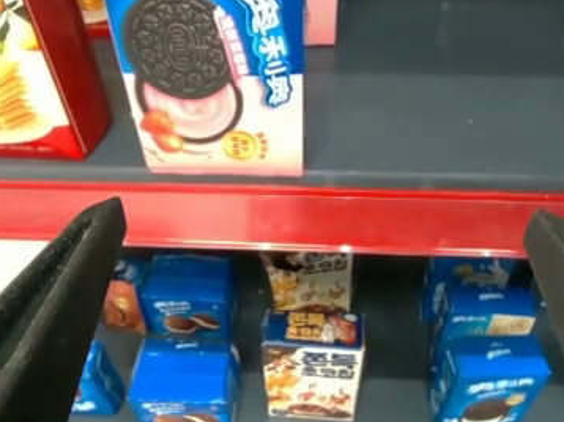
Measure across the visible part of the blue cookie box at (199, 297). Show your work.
Physical span ~ 11.5 cm
Edge pixels: (141, 297), (233, 297)
Span in the image = 233 - 141 = 92 px
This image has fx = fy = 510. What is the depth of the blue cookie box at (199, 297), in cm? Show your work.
Depth = focal length * physical span / span in the image = 510 * 11.5 / 92 = 63.8 cm
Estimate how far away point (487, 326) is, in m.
0.564
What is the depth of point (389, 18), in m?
0.377
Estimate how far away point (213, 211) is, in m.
0.228
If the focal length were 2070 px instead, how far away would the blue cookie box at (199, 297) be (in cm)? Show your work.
Depth = focal length * physical span / span in the image = 2070 * 11.5 / 92 = 258.8 cm
